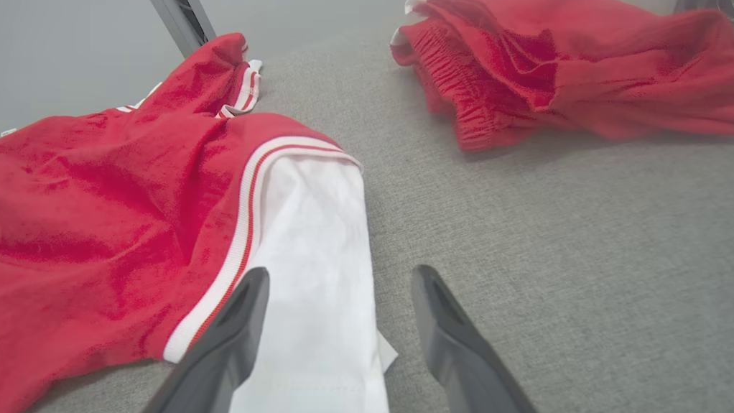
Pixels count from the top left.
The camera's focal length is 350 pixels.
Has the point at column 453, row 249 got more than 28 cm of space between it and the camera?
no
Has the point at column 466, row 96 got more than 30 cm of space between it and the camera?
no
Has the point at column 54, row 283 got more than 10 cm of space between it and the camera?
yes
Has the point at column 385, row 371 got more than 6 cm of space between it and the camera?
yes
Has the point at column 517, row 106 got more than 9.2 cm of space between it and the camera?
yes
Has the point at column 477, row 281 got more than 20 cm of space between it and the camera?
no
